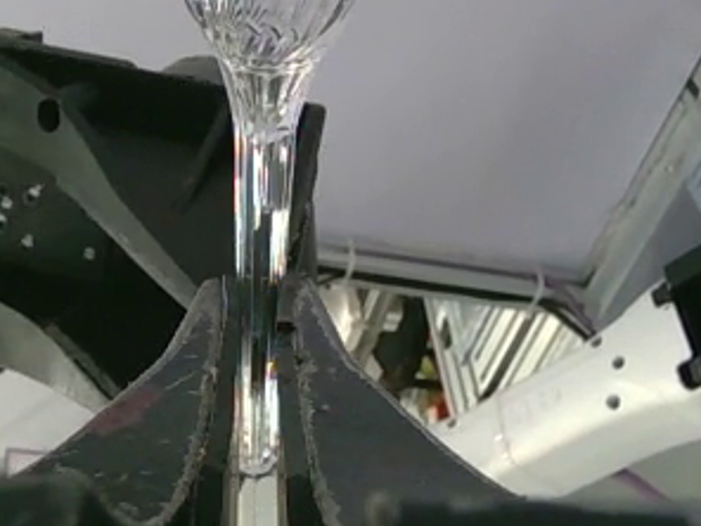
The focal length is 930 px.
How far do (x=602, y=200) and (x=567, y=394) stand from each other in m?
0.360

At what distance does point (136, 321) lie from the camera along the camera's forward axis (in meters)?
0.233

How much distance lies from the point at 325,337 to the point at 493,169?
2.219 feet

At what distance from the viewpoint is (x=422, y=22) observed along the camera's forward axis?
26.56 inches

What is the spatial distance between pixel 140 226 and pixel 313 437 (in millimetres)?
105

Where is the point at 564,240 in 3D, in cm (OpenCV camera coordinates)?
(18.8, -2.1, 83.4)

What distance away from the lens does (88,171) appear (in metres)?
0.199

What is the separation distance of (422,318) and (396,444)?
1.277 metres

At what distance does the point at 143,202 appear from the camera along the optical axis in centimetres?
19.0

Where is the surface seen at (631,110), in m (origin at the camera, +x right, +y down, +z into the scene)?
(0.223, -0.122, 0.745)

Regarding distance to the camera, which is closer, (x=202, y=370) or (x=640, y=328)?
(x=202, y=370)

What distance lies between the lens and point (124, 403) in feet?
0.307

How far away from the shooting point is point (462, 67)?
0.703m

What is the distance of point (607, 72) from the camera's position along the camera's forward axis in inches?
28.29

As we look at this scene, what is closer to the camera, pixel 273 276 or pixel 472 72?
pixel 273 276

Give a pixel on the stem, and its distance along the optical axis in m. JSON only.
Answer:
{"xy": [264, 214], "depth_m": 0.129}

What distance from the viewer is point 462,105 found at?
72.7 centimetres

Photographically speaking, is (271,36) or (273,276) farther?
(273,276)
